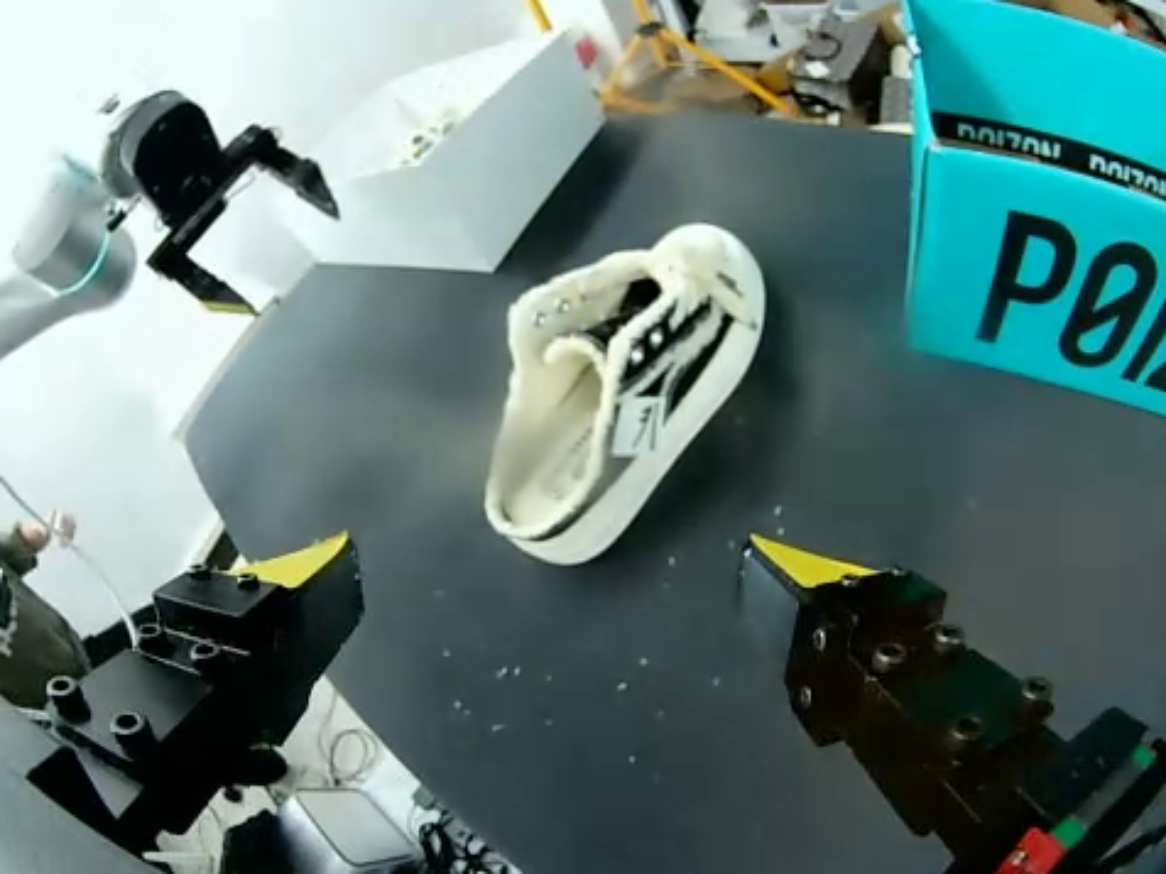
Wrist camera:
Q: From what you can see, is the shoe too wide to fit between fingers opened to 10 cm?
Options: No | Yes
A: Yes
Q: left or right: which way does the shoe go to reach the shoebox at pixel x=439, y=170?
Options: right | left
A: left
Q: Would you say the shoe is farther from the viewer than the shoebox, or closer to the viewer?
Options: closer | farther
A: closer
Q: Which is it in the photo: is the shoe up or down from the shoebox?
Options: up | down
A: down
